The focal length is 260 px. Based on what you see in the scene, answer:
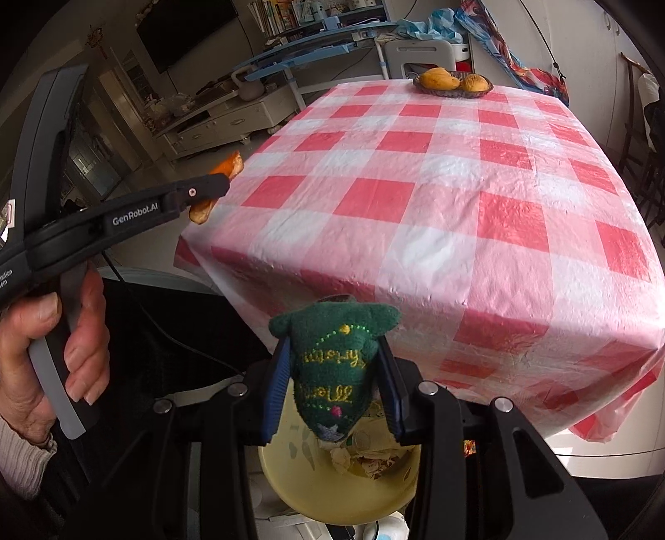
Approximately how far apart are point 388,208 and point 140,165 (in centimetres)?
485.1

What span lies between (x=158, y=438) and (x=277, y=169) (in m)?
0.288

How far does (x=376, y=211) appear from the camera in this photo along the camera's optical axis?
0.189 metres

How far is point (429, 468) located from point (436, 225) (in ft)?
0.502

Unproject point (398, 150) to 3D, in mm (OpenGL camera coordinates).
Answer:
(69, 133, -235)

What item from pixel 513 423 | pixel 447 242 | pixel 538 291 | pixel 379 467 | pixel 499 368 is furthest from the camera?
pixel 379 467

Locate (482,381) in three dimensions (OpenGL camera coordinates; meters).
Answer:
(0.167, -0.114, -0.233)

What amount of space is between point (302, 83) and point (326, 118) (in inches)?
55.16

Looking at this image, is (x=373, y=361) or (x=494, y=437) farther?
(x=373, y=361)

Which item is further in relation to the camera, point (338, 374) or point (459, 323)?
point (459, 323)

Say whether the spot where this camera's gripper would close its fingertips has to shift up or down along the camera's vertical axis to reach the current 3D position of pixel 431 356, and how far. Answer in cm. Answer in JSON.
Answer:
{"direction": "down", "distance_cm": 3.4}

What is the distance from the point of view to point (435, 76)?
0.292 m

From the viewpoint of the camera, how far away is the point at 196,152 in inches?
77.61

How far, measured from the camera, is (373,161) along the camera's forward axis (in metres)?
0.232

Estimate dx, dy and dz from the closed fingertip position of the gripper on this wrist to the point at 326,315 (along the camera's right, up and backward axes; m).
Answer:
(-0.004, 0.021, 0.019)

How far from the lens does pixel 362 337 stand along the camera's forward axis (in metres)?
0.101

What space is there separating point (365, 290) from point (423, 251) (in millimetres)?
44

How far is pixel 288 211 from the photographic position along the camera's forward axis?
219mm

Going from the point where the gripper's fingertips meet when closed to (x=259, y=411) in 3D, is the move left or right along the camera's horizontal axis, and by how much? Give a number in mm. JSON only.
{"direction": "left", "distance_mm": 24}

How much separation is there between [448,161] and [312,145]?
6.69 inches

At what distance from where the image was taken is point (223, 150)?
5.578 ft

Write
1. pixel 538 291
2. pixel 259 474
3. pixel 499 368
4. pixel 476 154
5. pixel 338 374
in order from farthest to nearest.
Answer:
pixel 259 474 → pixel 476 154 → pixel 499 368 → pixel 538 291 → pixel 338 374

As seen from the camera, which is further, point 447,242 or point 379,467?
point 379,467

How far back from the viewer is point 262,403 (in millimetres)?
73

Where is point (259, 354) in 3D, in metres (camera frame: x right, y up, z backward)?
(-0.132, -0.135, -0.436)

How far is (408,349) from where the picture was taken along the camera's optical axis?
0.226m

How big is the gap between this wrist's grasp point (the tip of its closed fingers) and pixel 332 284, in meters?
0.054
